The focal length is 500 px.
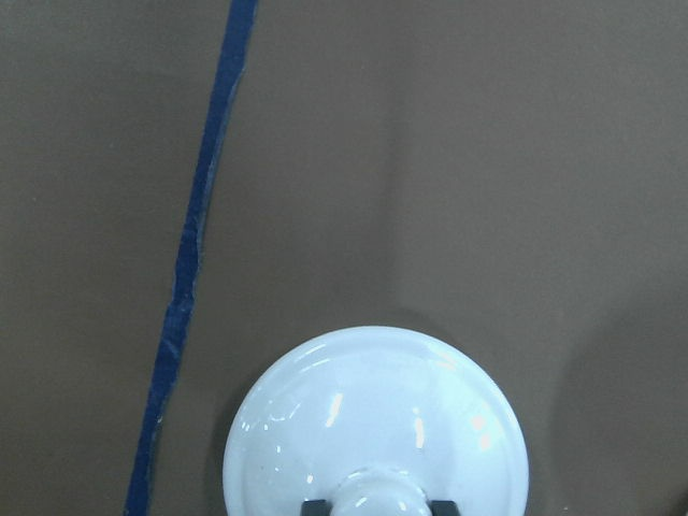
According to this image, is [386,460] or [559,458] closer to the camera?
[386,460]

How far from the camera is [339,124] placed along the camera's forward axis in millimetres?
183

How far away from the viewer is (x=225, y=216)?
0.607ft

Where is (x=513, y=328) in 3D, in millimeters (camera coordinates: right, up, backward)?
(62, -25, -185)

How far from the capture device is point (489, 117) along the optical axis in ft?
0.60

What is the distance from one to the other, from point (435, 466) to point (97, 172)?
0.16m

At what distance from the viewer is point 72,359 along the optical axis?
189 mm

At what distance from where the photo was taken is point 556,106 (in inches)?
7.12

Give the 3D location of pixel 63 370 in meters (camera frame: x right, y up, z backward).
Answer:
(-0.106, -0.041, -0.189)

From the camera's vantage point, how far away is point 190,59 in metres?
0.18

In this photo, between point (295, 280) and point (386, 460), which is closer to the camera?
point (386, 460)

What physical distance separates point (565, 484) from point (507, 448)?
0.04 m

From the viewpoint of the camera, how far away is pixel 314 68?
0.597 feet

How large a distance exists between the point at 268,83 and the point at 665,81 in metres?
0.14

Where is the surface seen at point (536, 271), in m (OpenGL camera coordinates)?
(0.071, -0.004, -0.184)

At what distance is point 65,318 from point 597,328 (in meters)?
0.20

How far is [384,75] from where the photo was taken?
0.18 meters

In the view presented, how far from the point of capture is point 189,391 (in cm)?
18.9

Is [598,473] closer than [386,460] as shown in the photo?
No

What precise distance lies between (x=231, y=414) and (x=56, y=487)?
74mm
